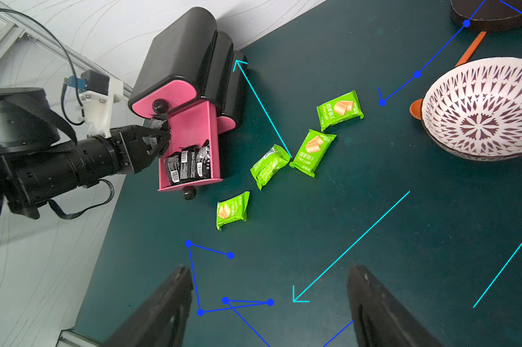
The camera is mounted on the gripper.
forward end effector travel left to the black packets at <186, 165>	35.7 cm
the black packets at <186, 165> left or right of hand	left
